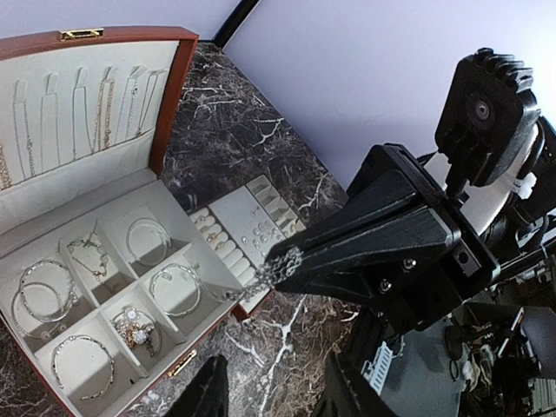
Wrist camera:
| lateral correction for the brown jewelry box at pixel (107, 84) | left |
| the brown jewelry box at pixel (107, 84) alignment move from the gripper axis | left: 138 millimeters; up: 97 millimeters |
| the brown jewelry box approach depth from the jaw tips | 166 millimeters |
